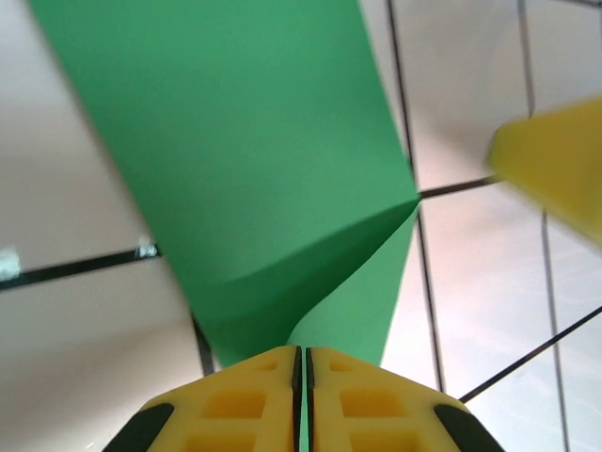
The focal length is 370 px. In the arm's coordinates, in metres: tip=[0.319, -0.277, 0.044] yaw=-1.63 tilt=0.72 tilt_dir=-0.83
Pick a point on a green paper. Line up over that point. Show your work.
Green paper: at (239, 115)
Where the gripper would land: (251, 335)
Error right in the picture ≈ -0.006 m
Error up in the picture ≈ 0.072 m
Picture right, in the arm's axes = (cos(yaw), sin(yaw)) = (cos(-1.63), sin(-1.63)) = (-0.059, -0.998)
Picture up, in the arm's axes = (-sin(yaw), cos(yaw)) = (0.998, -0.059)
Move = error right × picture right + error up × picture up = -0.006 × (-0.059, -0.998) + 0.072 × (0.998, -0.059) = (0.072, 0.002) m
Goal = tip + move = (0.319, -0.277) + (0.072, 0.002) = (0.391, -0.275) m
Length of the move = √(0.072² + 0.002²) = 0.072 m
Lined up already (within 0.02 m)? 0.072 ≥ 0.02, so no
